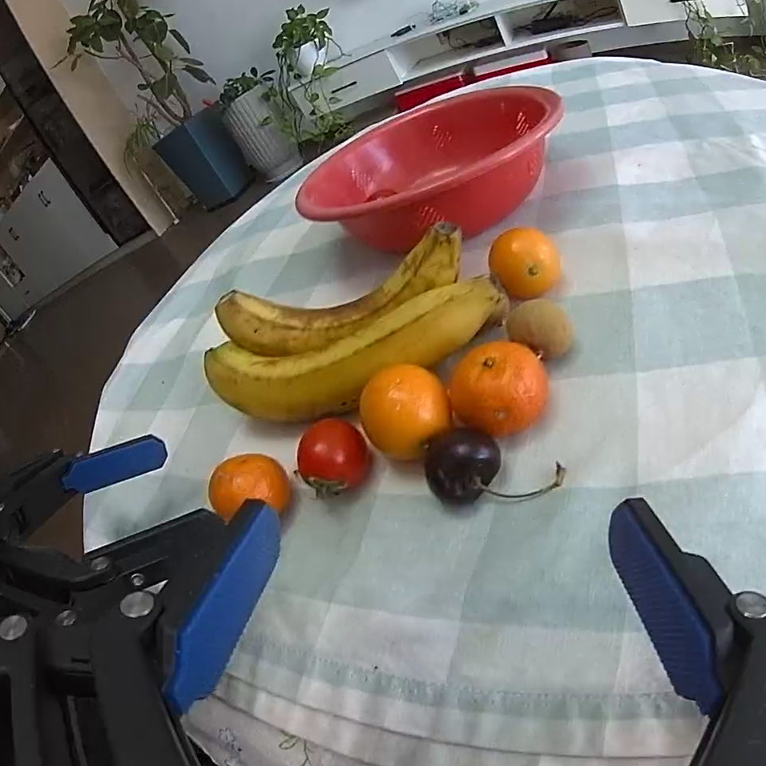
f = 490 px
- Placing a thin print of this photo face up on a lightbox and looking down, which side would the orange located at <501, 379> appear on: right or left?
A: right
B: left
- A
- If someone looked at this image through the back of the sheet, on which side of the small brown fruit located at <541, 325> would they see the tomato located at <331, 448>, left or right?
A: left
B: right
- B
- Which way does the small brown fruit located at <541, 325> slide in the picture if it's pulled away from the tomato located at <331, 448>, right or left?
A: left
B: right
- B
